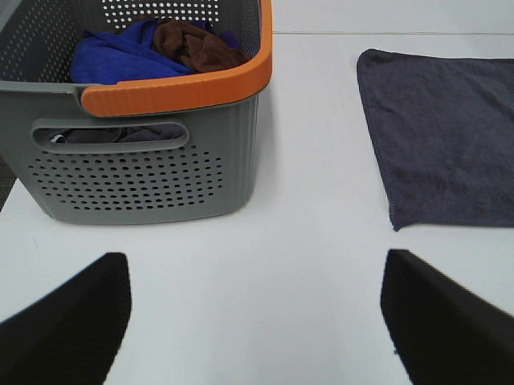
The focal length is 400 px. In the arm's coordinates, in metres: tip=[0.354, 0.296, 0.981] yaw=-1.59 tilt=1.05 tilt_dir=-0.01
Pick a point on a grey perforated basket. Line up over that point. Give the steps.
Grey perforated basket: at (144, 172)
Where the gripper would land: below the image
Error right in the image ~ -0.098 m
Error up in the image ~ 0.176 m
Image right, in the arm's axes = (cos(yaw), sin(yaw)) = (cos(-1.59), sin(-1.59)) = (-0.019, -1.000)
Image up, in the arm's axes = (-sin(yaw), cos(yaw)) = (1.000, -0.019)
Move = error right * image right + error up * image up = -0.098 * (-0.019, -1.000) + 0.176 * (1.000, -0.019) = (0.178, 0.095) m
New position = tip + move = (0.354, 0.296) + (0.178, 0.095) = (0.532, 0.391) m
Distance to move = sqrt(0.178**2 + 0.095**2) = 0.202 m
Already lined up (within 0.02 m)? 0.202 >= 0.02, so no
